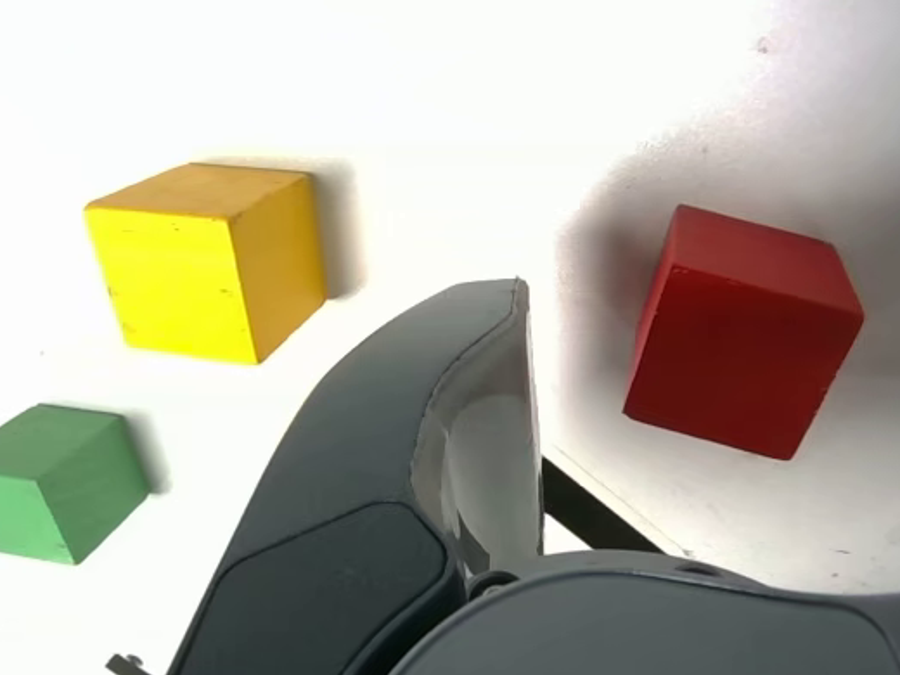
Input: How wide should I open the fingers to get around the yellow cube at [210, 260]?
Output: 2.2 in.
Input: How much distance separates the camera from the red cube at [739, 333]?
Output: 5.5 in.
Input: Is the yellow cube at [210, 260] or is the green cube at [52, 480] the farther one from the camera?
Output: The green cube.
